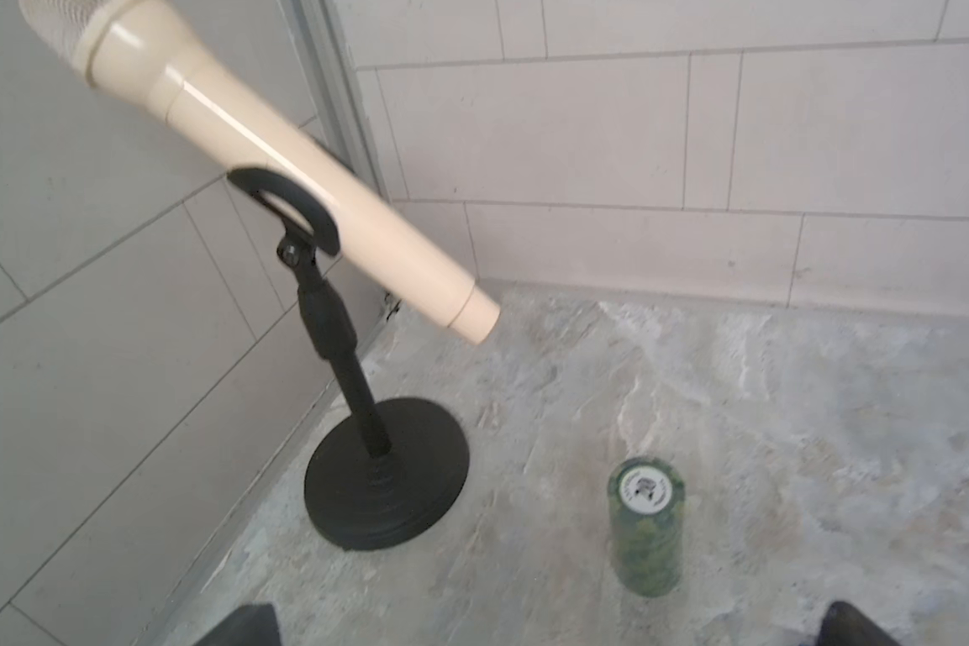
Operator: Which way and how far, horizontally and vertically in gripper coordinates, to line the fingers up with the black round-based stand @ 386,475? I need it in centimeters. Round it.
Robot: Move 11 centimeters to the left and 18 centimeters down.
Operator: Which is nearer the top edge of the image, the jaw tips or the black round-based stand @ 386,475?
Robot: The black round-based stand @ 386,475 is nearer the top of the image than the jaw tips.
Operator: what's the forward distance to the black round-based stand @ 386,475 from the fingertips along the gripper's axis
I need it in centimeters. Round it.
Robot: 22 centimeters along the approach axis.
